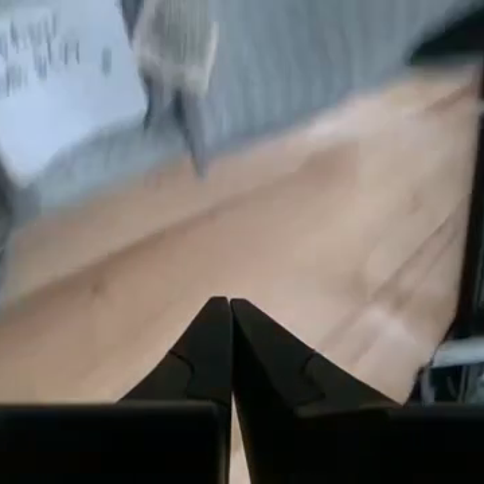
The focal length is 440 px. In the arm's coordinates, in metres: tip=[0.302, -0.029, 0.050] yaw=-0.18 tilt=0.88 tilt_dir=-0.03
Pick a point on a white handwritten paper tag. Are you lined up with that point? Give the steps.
White handwritten paper tag: at (45, 67)
Where the gripper would land, going straight down: (88, 278)
Error right in the image ≈ -0.015 m
Error up in the image ≈ 0.063 m
Image right, in the arm's axes = (cos(yaw), sin(yaw)) = (cos(-0.18), sin(-0.18)) = (0.984, -0.179)
Image up, in the arm's axes = (-sin(yaw), cos(yaw)) = (0.179, 0.984)
Move = error right × image right + error up × image up = -0.015 × (0.984, -0.179) + 0.063 × (0.179, 0.984) = (-0.003, 0.065) m
Goal = tip + move = (0.302, -0.029) + (-0.003, 0.065) = (0.299, 0.036) m
Length of the move = √((-0.003)² + 0.065²) = 0.065 m
Lined up (within 0.02 m)? 0.065 ≥ 0.02, so no
